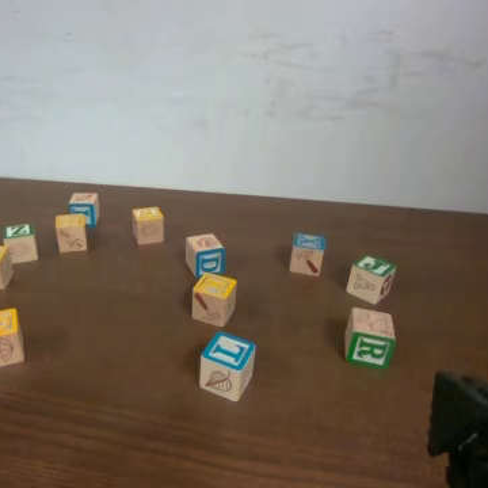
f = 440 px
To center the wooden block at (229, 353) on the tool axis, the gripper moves 3.4 centimetres to the right and 12.5 centimetres down.
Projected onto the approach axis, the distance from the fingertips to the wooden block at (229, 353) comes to 17.3 centimetres.
